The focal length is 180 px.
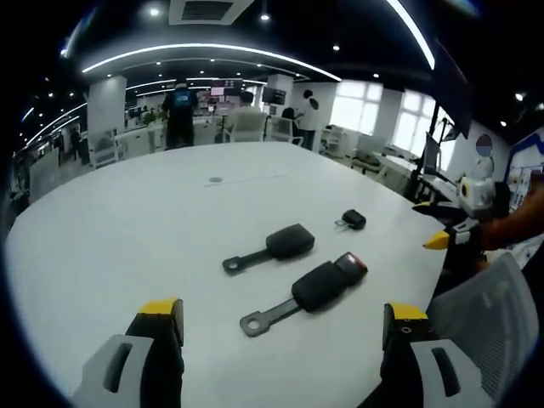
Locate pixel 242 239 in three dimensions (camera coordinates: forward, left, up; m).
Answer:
(0.319, 0.067, -0.036)

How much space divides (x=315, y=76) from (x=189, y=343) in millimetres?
6833

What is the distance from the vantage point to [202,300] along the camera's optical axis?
8.02 inches

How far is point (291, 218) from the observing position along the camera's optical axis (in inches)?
15.67

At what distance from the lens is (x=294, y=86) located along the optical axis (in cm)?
563.8

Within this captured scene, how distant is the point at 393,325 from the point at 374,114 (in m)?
5.522

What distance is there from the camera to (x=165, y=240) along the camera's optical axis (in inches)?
11.06

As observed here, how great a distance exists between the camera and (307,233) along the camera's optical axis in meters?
0.313

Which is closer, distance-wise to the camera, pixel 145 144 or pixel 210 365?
pixel 210 365

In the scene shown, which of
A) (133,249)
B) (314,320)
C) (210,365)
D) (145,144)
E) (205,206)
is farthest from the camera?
(145,144)

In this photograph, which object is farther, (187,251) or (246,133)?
(246,133)

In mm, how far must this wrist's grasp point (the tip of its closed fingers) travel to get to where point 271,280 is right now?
140

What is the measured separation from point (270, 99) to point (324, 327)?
16.288 ft

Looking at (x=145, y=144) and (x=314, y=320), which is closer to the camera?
(x=314, y=320)

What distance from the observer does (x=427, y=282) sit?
265mm

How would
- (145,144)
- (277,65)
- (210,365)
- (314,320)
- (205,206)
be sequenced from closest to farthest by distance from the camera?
(210,365) → (314,320) → (205,206) → (145,144) → (277,65)

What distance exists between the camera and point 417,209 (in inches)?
11.35

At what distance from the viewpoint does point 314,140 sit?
4.288 m

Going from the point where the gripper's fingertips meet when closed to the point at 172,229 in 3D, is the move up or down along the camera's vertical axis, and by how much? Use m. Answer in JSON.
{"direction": "up", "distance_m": 0.038}

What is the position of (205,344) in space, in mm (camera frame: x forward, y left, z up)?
(155, 84, -141)

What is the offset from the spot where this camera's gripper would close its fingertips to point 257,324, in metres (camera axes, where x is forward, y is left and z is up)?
(0.074, 0.031, -0.067)

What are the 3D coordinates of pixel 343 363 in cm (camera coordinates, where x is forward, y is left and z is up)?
(15.2, -7.5, -16.9)

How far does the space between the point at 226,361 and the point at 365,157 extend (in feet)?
12.901

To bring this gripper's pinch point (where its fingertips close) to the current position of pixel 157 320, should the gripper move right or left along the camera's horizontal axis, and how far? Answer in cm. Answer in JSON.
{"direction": "left", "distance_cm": 6.6}

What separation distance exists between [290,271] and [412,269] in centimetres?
26.9

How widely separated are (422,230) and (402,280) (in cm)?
29.7

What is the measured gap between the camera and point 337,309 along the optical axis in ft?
0.718
